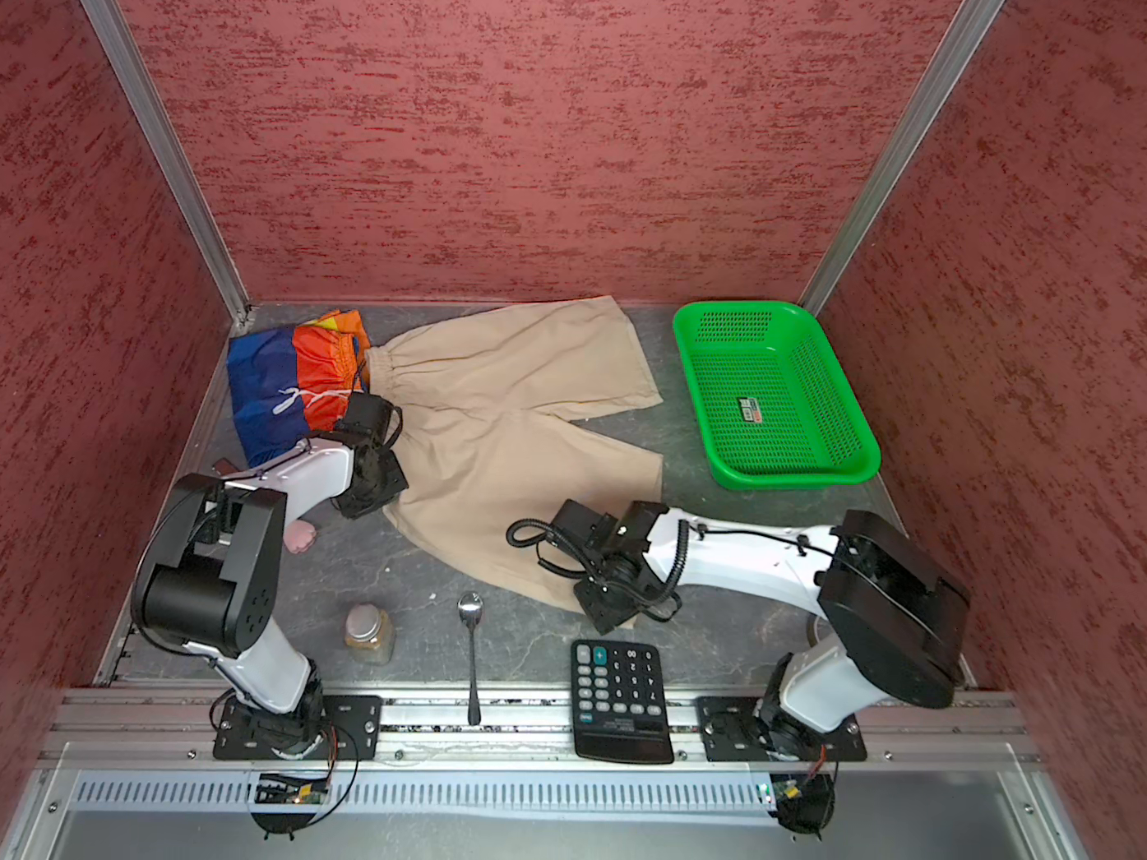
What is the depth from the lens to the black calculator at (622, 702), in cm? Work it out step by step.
Edges: (575, 702), (668, 702)
Actual span ≈ 11.9 cm
Apparent span = 668 - 575 = 93 px
Focal length ≈ 600 px
Distance from the camera = focal length * actual span / apparent span = 600 * 11.9 / 93 = 76.8 cm
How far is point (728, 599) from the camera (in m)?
0.87
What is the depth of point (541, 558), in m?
0.71
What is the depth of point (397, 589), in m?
0.87
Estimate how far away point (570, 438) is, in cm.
102.7
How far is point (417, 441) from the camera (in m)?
0.99
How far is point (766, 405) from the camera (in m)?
1.08
